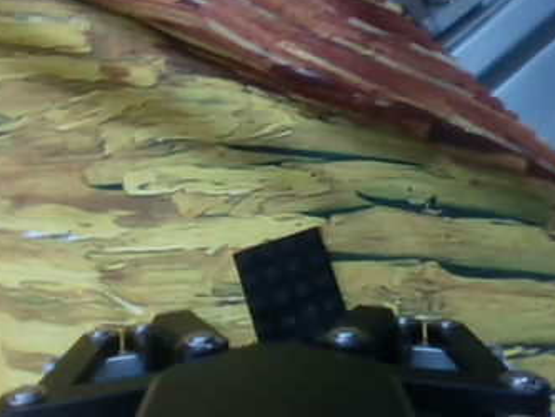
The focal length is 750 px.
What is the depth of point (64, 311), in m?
0.249
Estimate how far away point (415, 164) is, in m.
0.260
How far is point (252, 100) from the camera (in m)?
0.251
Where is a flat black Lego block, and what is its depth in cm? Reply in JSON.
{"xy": [290, 287], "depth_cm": 24.7}
